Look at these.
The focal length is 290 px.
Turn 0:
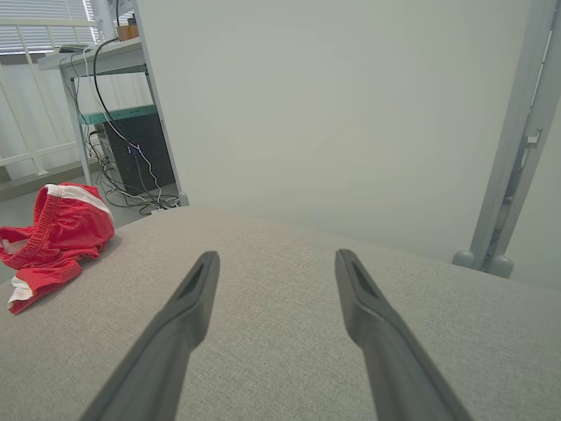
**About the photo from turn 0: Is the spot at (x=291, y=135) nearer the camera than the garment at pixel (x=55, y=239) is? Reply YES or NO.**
NO.

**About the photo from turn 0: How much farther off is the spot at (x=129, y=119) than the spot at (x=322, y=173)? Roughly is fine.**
103cm.

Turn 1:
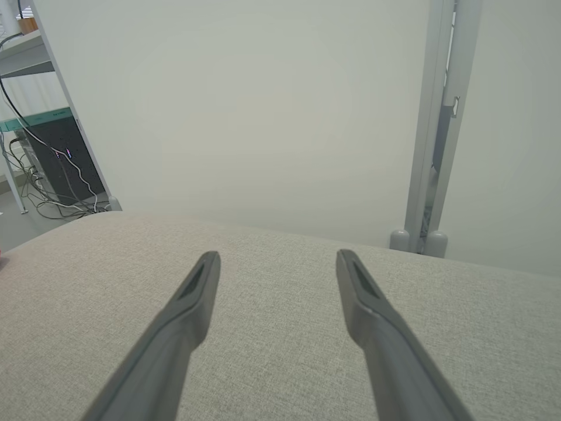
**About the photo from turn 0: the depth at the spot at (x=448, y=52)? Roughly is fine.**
53cm.

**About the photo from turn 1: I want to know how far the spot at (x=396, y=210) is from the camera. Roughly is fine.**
62cm.

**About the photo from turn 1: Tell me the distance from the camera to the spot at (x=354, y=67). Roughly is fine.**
54cm.

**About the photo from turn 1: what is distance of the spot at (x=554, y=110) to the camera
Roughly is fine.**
45cm.

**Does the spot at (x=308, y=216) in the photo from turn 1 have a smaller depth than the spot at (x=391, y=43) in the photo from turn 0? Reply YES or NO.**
NO.

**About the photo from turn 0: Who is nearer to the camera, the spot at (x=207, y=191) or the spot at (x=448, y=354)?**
The spot at (x=448, y=354).

